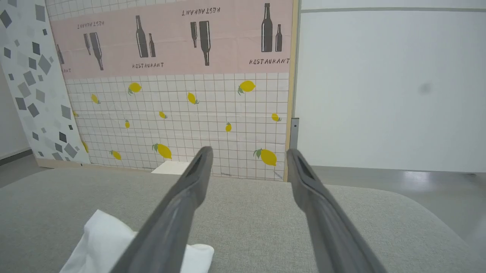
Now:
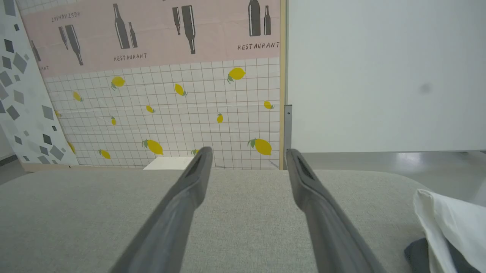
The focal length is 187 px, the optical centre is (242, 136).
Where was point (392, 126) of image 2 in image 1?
[398, 144]
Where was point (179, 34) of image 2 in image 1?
[195, 47]
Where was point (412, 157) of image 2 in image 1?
[419, 176]
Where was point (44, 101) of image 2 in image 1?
[64, 101]
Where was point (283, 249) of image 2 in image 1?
[282, 257]
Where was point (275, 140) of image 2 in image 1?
[281, 151]
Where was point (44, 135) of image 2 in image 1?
[60, 133]
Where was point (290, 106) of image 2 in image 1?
[297, 119]
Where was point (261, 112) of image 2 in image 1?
[268, 123]
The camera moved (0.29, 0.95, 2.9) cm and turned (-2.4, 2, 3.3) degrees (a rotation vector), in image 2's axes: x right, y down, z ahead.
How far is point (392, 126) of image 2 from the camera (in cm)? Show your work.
Match in image 1: (398, 144)
Lens distortion: small
Corrected for the turn = (398, 144) rotated by (2.4, -2, -3.3) degrees = (387, 127)
Parallax in x = 387 − 392 = -5 px, too small to triangulate
Depth ≈ 100.6 cm
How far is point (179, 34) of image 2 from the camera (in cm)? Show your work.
Match in image 1: (195, 47)
Lens distortion: small
Corrected for the turn = (195, 47) rotated by (2.4, -2, -3.3) degrees = (181, 39)
Parallax in y = 39 − 34 = 5 px, too small to triangulate
Depth ≈ 81.4 cm
